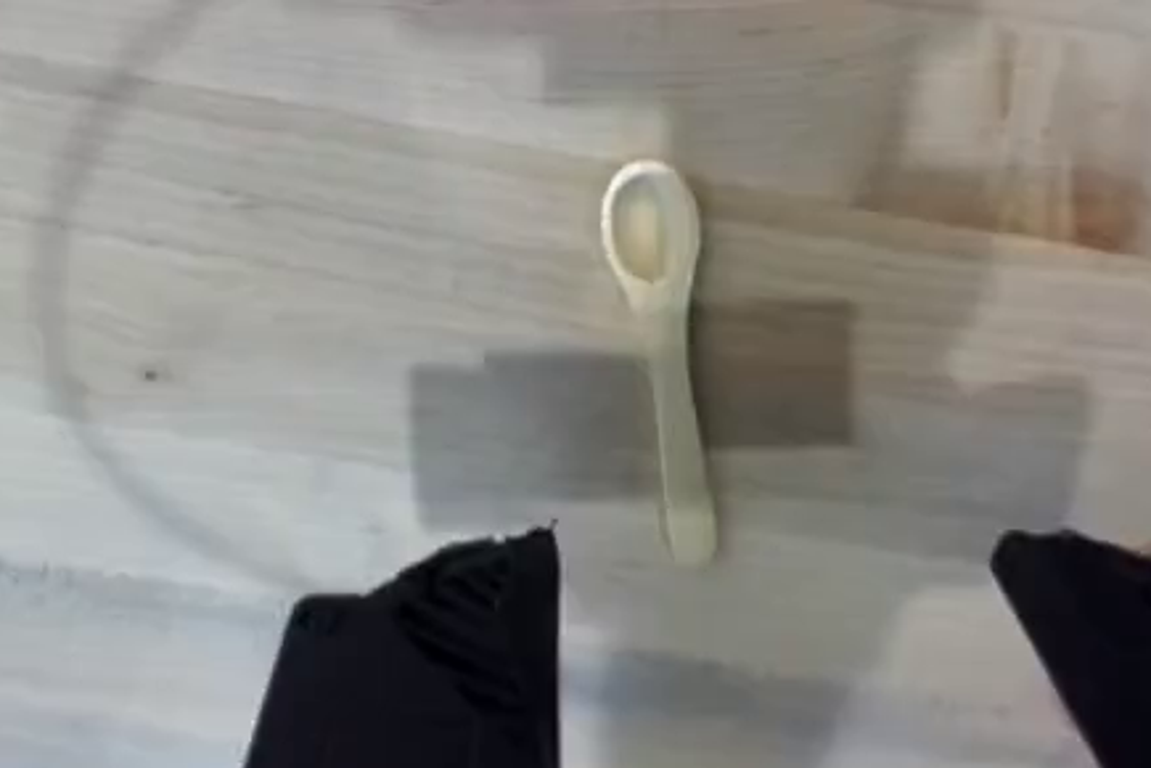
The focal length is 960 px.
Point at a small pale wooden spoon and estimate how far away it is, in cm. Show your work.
Position in the image: (654, 345)
Endpoints: (644, 159), (680, 563)
Apparent size = √((680 - 644)² + (563 - 159)²) = 406 px
True size ≈ 11.1 cm
Depth = focal length · true size / apparent size = 960 · 11.1 / 406 = 26.2 cm
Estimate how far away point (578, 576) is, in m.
0.282
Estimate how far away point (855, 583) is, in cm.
28.3
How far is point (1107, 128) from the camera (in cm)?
23.6
